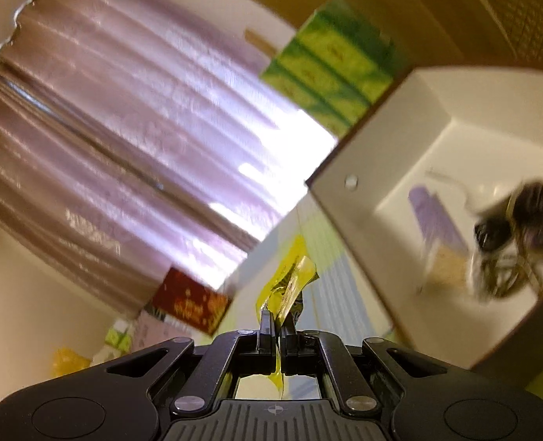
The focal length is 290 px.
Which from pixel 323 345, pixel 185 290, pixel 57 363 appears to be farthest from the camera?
pixel 57 363

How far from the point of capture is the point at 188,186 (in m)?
1.49

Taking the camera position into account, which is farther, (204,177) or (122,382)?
(204,177)

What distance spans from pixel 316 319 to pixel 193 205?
1.22 m

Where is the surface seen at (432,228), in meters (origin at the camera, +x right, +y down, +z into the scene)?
(0.179, 0.006, 0.293)

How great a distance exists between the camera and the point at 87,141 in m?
1.32

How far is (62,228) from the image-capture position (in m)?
1.54

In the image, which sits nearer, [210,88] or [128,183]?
[210,88]

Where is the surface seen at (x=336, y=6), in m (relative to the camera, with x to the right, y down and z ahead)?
(0.100, -0.343, 0.364)

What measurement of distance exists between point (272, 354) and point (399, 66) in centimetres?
48.6

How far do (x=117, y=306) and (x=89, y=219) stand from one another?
0.68 meters

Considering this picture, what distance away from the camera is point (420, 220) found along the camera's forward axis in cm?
31.2

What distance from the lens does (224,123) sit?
4.599ft

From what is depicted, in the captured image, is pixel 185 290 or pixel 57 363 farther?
pixel 57 363

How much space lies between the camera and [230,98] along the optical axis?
52.77 inches

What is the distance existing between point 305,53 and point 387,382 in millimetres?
508

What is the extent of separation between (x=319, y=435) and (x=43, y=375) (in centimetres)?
194.9

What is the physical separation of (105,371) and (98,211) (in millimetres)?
1736

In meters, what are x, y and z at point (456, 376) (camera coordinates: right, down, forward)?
(0.048, 0.039, 0.056)

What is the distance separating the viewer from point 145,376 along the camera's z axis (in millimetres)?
61

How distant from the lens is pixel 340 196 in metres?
0.41

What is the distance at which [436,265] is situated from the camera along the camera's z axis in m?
0.25

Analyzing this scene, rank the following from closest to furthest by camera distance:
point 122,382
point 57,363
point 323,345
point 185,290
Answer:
1. point 122,382
2. point 323,345
3. point 185,290
4. point 57,363
